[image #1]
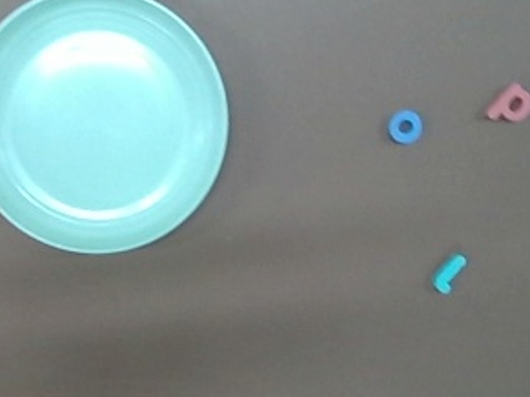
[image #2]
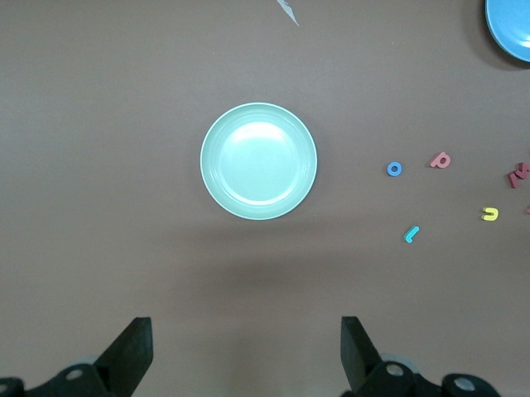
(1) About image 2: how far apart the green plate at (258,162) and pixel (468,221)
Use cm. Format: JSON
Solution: {"result_cm": 40}
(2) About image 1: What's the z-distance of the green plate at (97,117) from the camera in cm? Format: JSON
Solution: {"result_cm": 53}
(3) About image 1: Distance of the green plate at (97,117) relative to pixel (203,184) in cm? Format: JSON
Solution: {"result_cm": 10}
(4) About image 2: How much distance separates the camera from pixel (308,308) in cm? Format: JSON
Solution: {"result_cm": 61}
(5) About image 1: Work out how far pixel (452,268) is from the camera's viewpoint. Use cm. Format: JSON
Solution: {"result_cm": 60}
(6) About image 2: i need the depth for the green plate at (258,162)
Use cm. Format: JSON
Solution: {"result_cm": 56}
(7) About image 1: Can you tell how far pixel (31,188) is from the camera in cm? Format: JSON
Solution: {"result_cm": 53}
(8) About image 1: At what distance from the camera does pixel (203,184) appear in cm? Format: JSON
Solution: {"result_cm": 53}
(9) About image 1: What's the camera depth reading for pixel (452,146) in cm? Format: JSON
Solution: {"result_cm": 59}
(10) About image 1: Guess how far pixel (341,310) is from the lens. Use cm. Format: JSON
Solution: {"result_cm": 59}
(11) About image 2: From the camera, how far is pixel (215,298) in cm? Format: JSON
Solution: {"result_cm": 61}
